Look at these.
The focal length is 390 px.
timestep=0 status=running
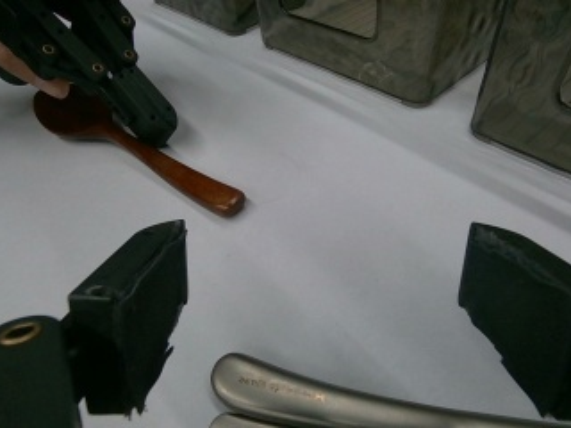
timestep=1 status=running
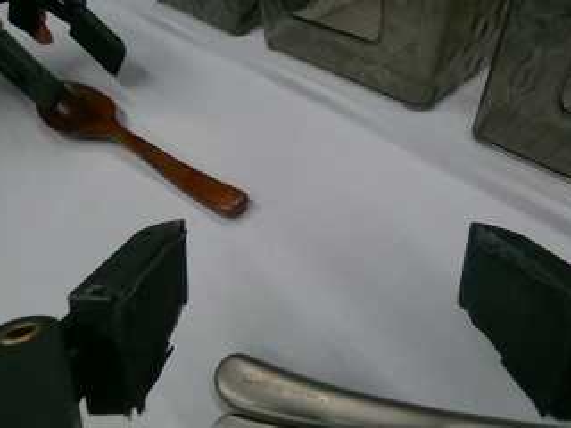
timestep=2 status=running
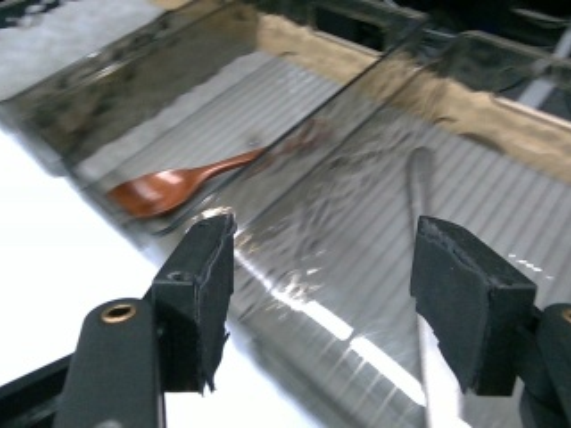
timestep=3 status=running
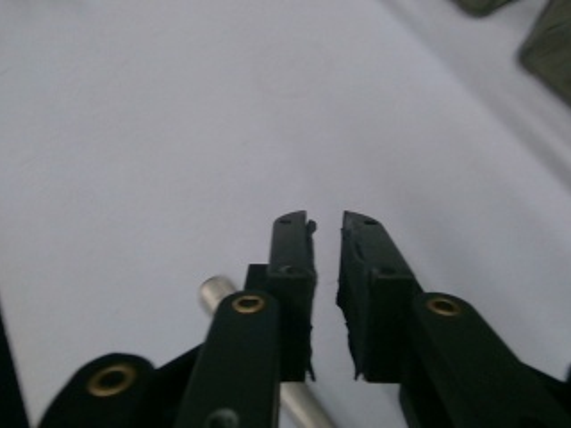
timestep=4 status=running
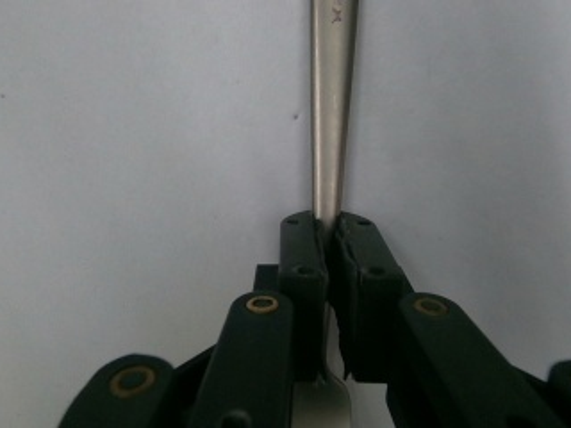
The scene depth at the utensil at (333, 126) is 9 cm.
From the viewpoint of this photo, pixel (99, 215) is 11 cm away.
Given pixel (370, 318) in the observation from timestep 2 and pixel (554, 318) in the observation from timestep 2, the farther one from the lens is pixel (370, 318) in the observation from timestep 2.
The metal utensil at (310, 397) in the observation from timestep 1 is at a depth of 13 cm.
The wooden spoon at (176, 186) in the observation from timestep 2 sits 29 cm from the camera.
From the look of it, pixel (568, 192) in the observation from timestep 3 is 16 cm from the camera.
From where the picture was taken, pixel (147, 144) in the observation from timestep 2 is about 34 cm away.
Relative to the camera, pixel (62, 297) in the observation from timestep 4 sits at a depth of 11 cm.
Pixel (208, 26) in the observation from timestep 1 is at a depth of 35 cm.
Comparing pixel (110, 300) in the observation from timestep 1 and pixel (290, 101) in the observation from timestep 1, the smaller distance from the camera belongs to pixel (110, 300) in the observation from timestep 1.
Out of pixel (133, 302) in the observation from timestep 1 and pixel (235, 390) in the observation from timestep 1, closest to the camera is pixel (133, 302) in the observation from timestep 1.
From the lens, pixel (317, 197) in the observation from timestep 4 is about 9 cm away.
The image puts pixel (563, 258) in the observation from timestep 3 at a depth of 15 cm.
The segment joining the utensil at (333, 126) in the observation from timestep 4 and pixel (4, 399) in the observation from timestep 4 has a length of 12 cm.
